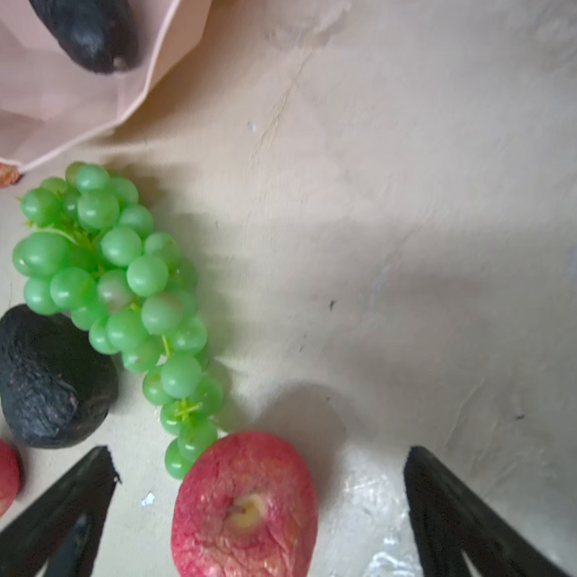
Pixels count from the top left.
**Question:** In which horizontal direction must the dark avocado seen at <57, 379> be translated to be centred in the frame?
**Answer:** right

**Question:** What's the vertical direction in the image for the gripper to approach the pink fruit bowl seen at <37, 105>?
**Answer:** up

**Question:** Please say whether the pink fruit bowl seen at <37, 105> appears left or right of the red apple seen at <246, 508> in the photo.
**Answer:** left

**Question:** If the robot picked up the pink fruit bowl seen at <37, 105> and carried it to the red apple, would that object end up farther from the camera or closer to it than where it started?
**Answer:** closer

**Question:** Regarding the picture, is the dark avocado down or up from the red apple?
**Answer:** up

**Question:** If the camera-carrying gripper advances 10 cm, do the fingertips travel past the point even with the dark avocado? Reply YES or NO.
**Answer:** YES

